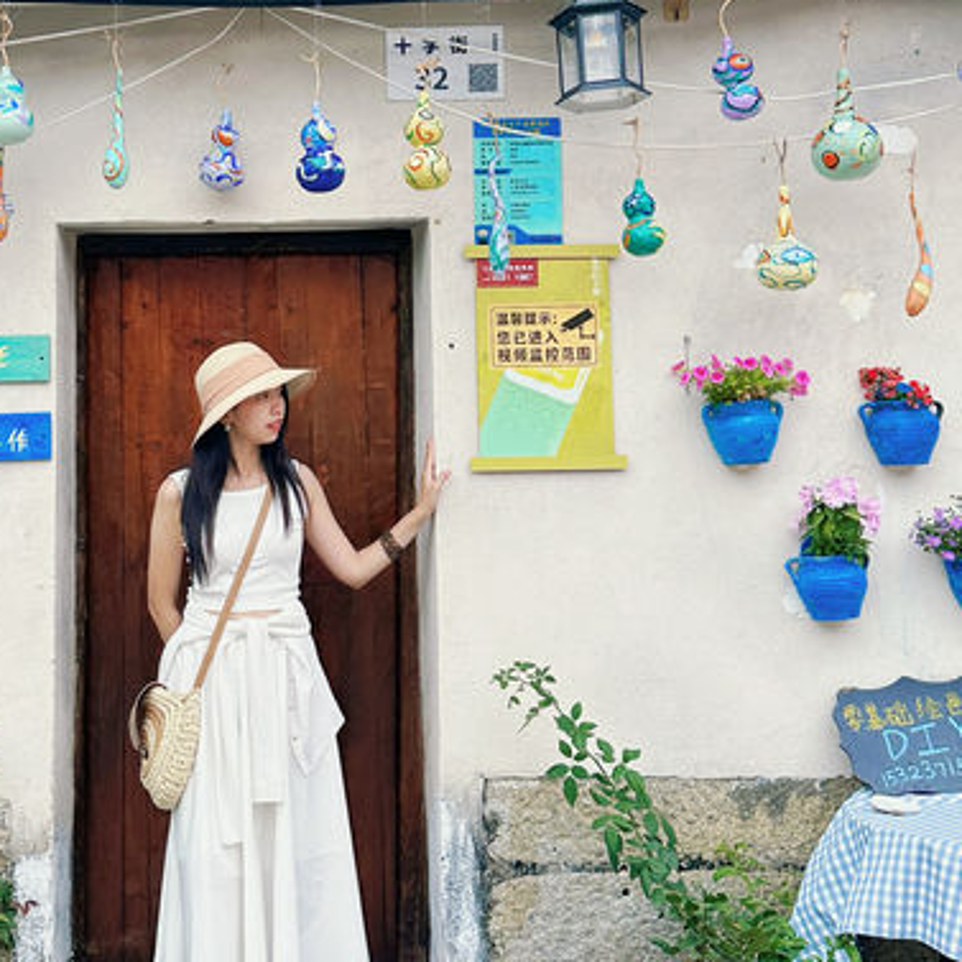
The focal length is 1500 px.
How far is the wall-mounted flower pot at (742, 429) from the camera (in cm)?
437.1
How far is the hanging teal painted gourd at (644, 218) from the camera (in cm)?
428.9
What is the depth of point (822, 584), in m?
4.355
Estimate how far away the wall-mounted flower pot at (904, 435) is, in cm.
440.6
